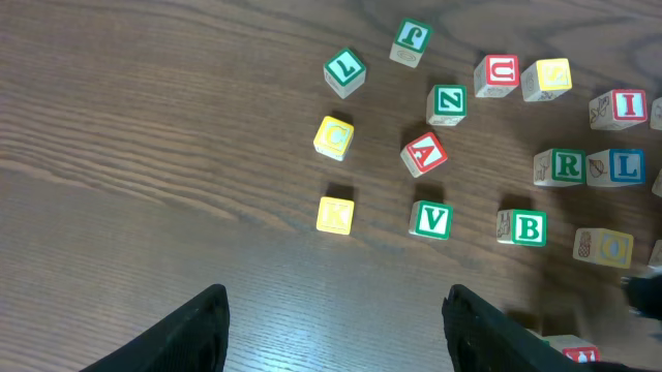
Answer: to be horizontally centred in the photo, the small wooden cube near <545, 78> moves left.
To reach the yellow cube near <334, 215>, the small wooden cube near <545, 78> would have to move horizontally in the image, toward the left.
Looking at the image, the small wooden cube near <545, 78> is positioned relative to the yellow cube near <334, 215> in this vertical direction: up.
